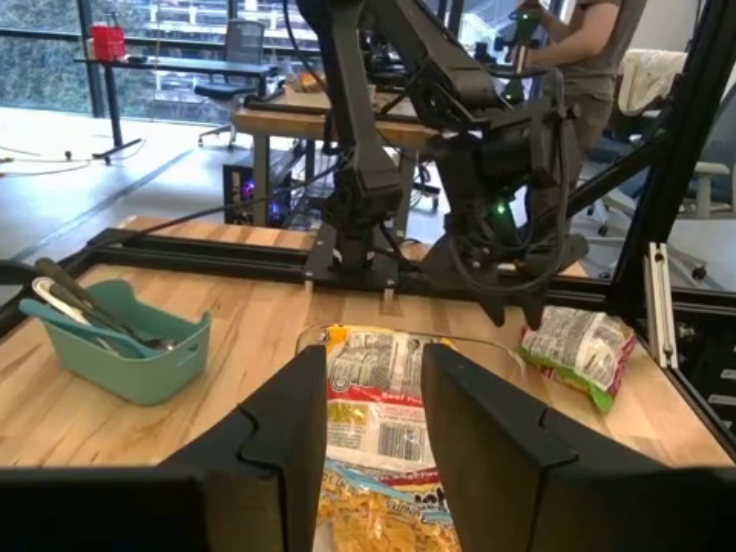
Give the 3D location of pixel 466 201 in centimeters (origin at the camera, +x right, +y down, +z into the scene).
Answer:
(9.6, -7.3, 49.5)

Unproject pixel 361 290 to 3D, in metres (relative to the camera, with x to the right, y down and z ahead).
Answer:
(-0.011, 0.020, 0.671)

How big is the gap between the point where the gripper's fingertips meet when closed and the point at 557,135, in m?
0.405

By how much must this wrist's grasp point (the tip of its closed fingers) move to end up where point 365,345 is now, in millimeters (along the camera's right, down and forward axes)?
(-5, 32, 259)

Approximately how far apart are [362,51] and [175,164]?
3803 mm

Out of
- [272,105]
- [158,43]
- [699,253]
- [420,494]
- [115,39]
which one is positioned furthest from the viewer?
[158,43]

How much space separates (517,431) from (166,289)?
630mm

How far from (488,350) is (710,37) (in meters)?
0.397

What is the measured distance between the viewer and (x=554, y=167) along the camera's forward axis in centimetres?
45.1

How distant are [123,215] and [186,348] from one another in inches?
112.99

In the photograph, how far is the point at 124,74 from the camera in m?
4.345

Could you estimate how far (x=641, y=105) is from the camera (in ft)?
10.278

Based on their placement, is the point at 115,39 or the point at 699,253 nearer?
the point at 699,253

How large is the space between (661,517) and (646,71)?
366.7 cm

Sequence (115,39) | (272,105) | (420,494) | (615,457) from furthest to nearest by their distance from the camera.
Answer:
(115,39)
(272,105)
(420,494)
(615,457)

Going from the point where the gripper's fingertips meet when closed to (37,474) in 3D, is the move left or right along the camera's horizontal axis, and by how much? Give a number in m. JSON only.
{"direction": "left", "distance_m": 0.026}

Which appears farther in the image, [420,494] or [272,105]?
[272,105]

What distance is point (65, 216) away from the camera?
2.897 meters

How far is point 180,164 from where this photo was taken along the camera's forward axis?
13.271 feet

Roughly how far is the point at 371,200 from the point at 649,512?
583 mm

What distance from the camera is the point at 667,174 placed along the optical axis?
59.1 centimetres

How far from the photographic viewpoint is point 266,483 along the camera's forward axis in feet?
0.157

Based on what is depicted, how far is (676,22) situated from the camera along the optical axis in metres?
3.465

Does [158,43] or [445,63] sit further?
[158,43]

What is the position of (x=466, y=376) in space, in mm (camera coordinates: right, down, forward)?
(17, 18, 88)

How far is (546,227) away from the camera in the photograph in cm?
46.7

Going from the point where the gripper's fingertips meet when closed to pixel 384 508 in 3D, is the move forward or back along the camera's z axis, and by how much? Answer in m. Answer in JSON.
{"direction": "forward", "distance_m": 0.143}
